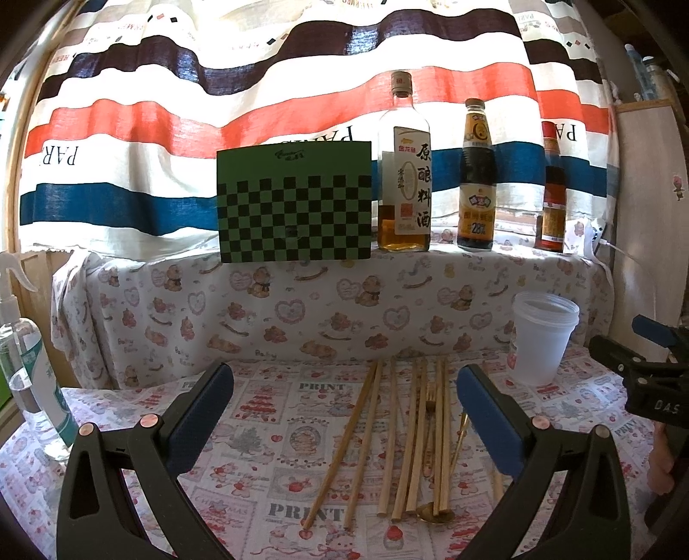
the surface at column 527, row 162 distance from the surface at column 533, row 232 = 187 millimetres
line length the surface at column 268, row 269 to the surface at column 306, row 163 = 132 millimetres
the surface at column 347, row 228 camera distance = 282 millimetres
